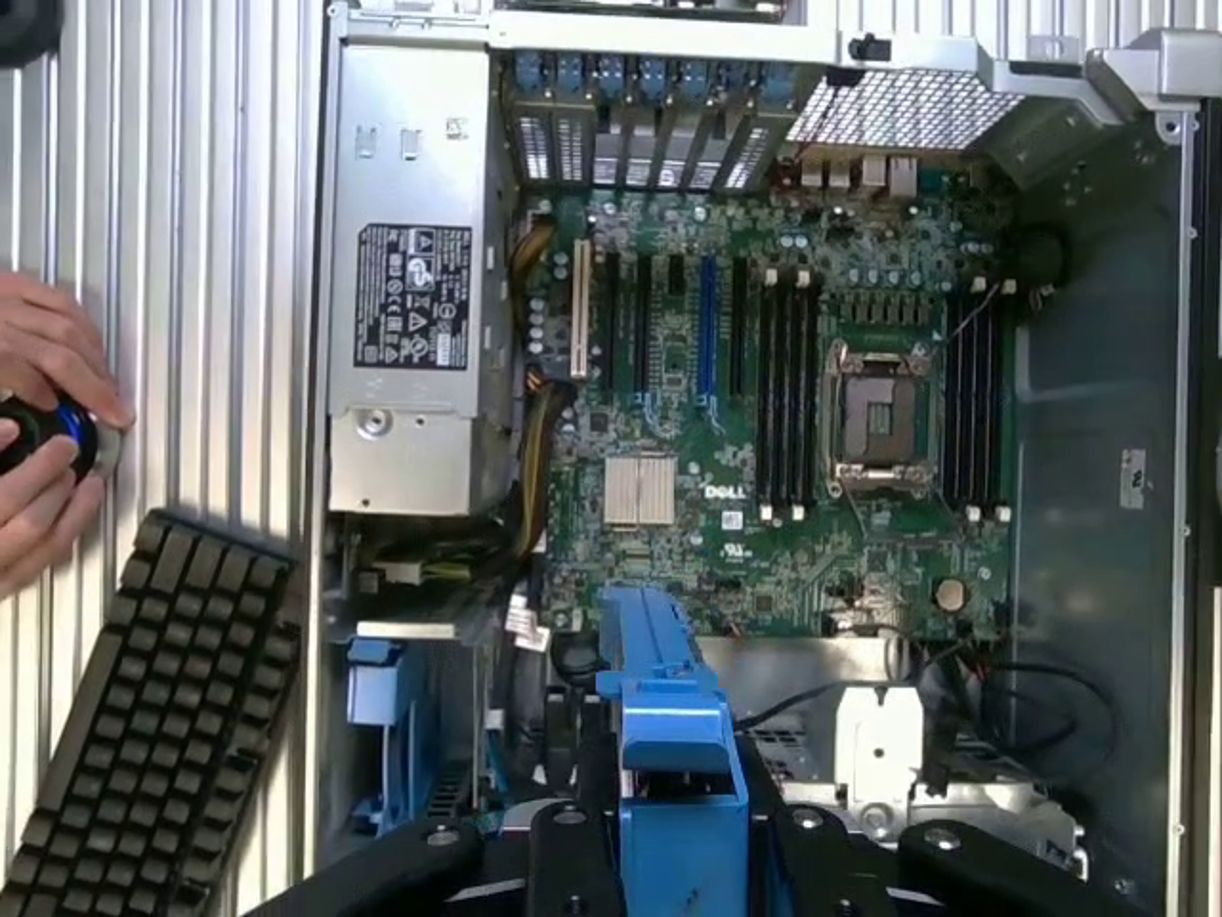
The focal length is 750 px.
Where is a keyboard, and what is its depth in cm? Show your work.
Location: (165, 715)
Edge pixels: (72, 706), (256, 777)
Apparent span = √((256 - 72)² + (777 - 706)²) = 197 px
Actual span ≈ 12.1 cm
Distance from the camera = focal length × actual span / apparent span = 750 × 12.1 / 197 = 46.1 cm
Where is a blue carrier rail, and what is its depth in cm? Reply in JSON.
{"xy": [667, 736], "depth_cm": 12.3}
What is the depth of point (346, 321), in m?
0.332
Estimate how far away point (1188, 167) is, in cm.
34.9
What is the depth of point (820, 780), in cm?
41.2
